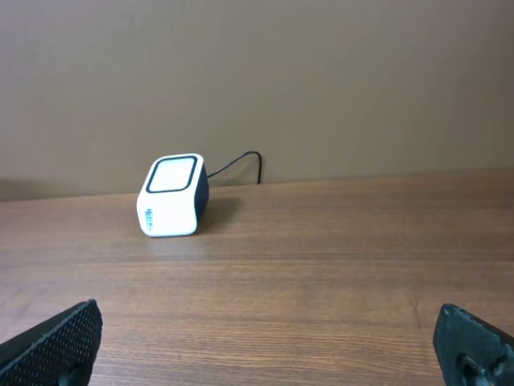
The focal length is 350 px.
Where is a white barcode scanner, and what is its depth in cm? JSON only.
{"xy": [175, 193], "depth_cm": 50.4}
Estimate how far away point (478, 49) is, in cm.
50.5
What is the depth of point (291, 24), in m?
0.524
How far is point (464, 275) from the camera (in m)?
0.361
